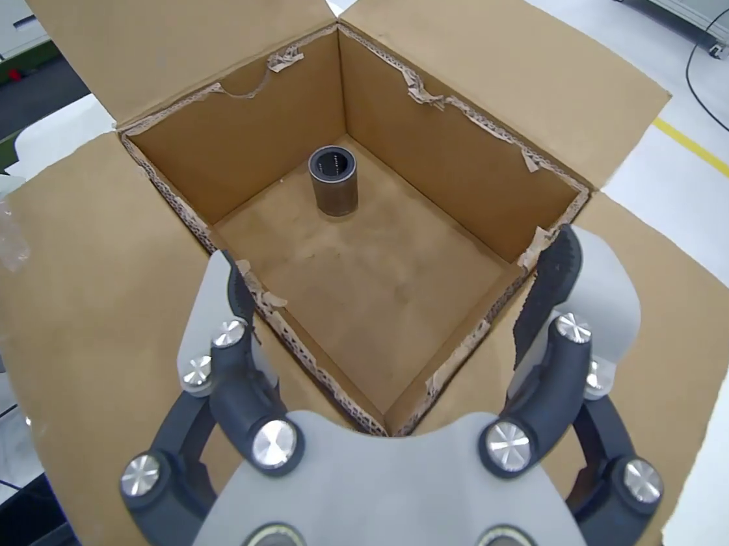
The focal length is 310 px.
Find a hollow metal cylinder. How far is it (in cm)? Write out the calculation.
Position in the image: (339, 193)
Edges: (329, 145), (339, 215)
Size in pixels = sqrt((339 - 329)**2 + (215 - 145)**2) = 71 px
Real size ~ 8.1 cm
Depth = focal length * real size / size in pixels = 310 * 8.1 / 71 = 35.4 cm
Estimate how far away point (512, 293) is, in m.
0.20
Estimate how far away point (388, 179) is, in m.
0.41
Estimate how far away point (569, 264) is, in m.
0.09
